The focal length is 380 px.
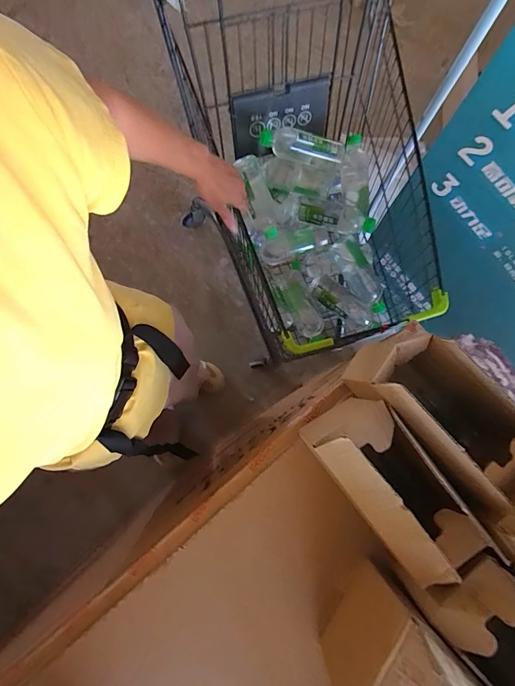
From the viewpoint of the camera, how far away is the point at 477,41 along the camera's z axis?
516 mm

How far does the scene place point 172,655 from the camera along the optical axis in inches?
22.92

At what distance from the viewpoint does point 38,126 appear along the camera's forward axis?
199 millimetres

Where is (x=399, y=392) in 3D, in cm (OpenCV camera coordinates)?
(14.8, 5.2, 39.3)

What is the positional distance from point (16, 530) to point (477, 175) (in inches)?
55.76

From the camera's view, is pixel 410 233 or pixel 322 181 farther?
pixel 322 181

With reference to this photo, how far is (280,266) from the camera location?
95.1 cm

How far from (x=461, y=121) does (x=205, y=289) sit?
90.8 centimetres

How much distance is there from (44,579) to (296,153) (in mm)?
1291

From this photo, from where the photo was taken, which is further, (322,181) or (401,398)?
(322,181)

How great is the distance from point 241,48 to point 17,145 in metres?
0.686

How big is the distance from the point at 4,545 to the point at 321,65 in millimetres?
1446

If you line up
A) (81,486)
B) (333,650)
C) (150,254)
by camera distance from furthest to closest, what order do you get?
(150,254)
(81,486)
(333,650)

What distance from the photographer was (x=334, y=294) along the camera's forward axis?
0.867 m

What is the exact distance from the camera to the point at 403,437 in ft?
1.684

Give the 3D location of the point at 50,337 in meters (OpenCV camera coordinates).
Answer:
(-0.134, -0.004, 0.245)

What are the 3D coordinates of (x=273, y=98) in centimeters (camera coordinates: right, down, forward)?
(3.5, -52.6, 81.1)

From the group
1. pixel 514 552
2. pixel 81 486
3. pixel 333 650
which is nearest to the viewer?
pixel 514 552

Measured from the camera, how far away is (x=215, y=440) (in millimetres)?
1227

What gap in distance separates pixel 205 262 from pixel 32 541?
1.017m

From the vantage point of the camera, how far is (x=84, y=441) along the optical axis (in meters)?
0.386

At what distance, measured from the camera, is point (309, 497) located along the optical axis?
66.5 cm
